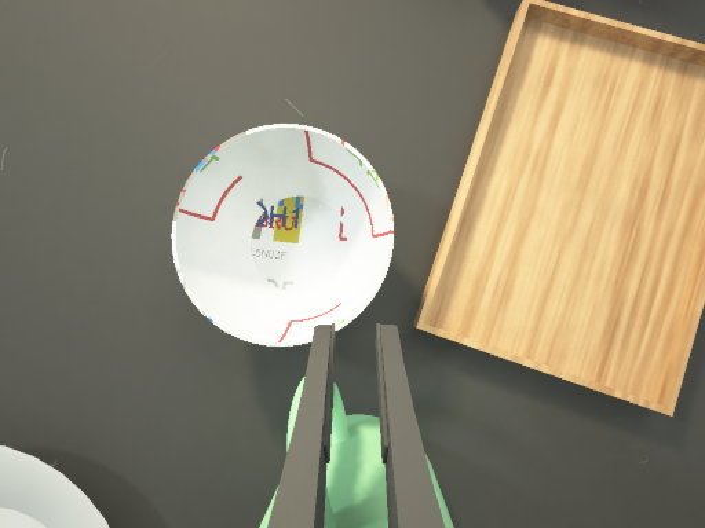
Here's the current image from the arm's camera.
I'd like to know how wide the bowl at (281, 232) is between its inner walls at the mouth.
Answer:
~9.5 centimetres
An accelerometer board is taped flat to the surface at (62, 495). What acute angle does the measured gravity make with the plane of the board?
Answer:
~72 degrees
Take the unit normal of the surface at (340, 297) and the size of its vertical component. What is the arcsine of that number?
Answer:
~33 degrees
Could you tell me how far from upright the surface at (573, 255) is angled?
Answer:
~90 degrees
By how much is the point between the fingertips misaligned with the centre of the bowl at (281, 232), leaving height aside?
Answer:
~5.1 centimetres
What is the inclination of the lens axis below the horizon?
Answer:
~85 degrees
